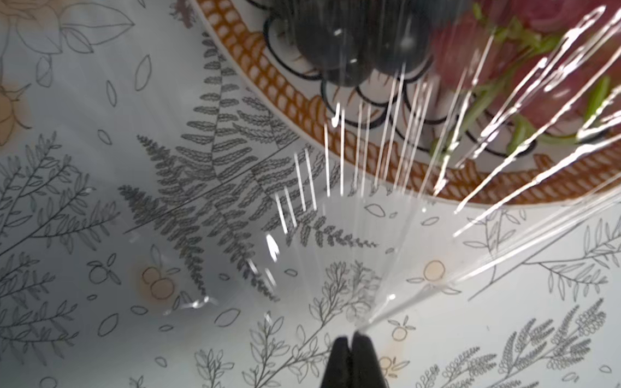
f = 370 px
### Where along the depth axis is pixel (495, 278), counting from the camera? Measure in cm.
14.7 cm

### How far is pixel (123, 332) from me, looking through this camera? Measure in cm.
15.8 cm

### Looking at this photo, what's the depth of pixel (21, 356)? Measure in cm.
16.2 cm

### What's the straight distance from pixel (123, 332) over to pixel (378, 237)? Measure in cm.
10.4 cm

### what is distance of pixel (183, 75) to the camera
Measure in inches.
5.4 in

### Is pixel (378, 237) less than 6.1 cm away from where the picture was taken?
No

